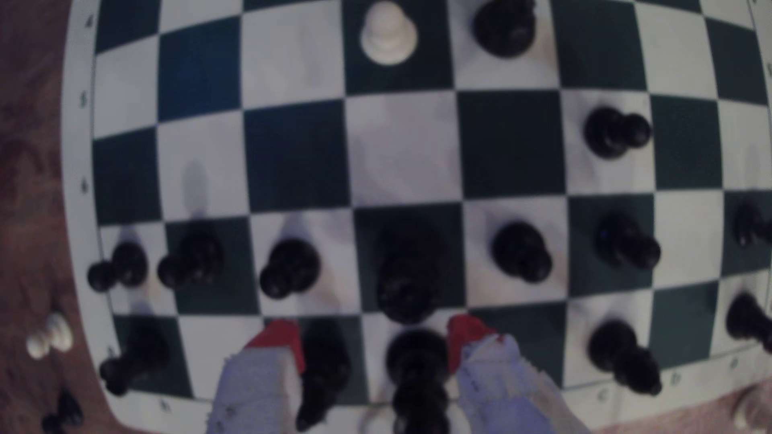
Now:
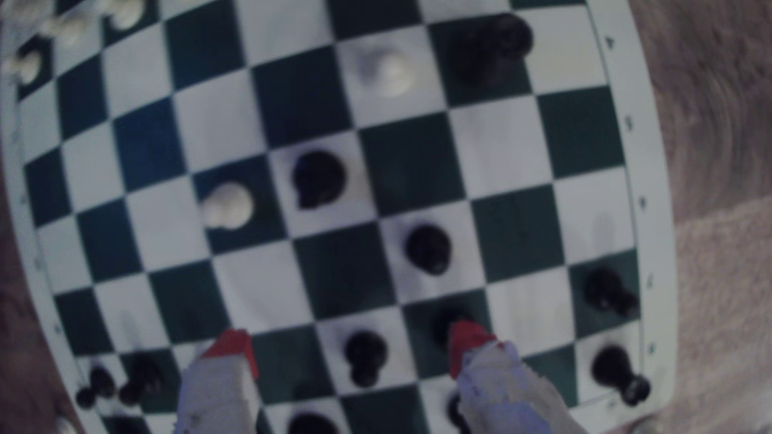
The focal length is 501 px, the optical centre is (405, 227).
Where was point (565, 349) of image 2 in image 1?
[709, 285]
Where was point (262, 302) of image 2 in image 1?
[399, 164]
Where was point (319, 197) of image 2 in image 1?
[509, 38]
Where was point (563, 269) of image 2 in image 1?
[721, 193]
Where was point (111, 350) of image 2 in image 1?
[156, 217]
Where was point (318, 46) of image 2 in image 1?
out of view
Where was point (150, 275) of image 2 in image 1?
[246, 115]
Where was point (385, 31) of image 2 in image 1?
out of view
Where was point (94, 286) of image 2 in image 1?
[158, 127]
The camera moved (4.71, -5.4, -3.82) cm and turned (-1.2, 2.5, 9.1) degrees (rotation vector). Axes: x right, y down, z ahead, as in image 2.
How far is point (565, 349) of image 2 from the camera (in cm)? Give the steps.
Same point in image 1: (709, 285)
Lens distortion: too large to triangulate
Estimated depth ≈ 20.8 cm
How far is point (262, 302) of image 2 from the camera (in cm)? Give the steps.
Same point in image 1: (399, 164)
Lens distortion: small
Without the rotation = (399, 164) rotated by (1.2, -2.5, -9.1) degrees = (366, 157)
Shift in y = 157 - 302 = -145 px
Pixels from centre = 157 - 227 = -70 px
Depth = (focal length × move down - pixels from centre × move ahead) / shift = (501 × (-5.4) - (-70) × (-3.82)) / (-145) = (-2705.4 - 267.4) / (-145) = -2972.8 / (-145) = 20.5 cm
